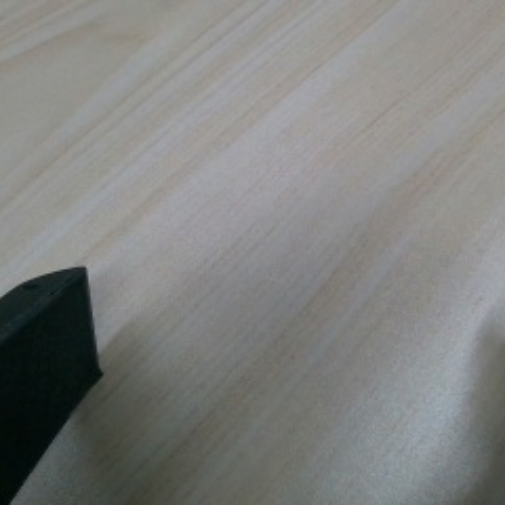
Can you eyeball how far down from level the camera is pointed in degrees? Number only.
64

